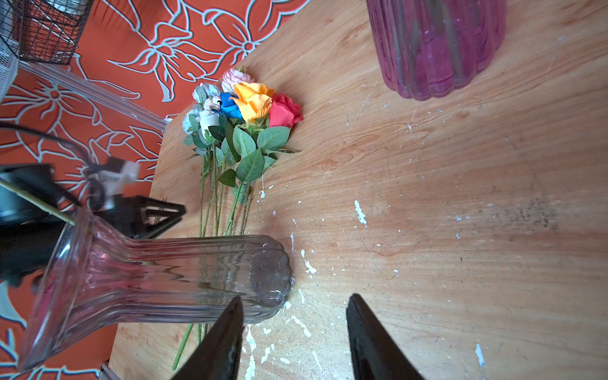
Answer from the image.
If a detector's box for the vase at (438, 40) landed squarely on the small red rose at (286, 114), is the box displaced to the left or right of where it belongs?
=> left
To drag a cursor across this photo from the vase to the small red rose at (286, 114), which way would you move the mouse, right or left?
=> left
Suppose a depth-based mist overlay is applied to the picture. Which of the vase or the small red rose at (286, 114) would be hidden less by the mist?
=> the vase
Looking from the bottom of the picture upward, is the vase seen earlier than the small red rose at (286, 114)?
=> no
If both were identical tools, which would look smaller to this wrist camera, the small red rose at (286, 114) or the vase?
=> the small red rose
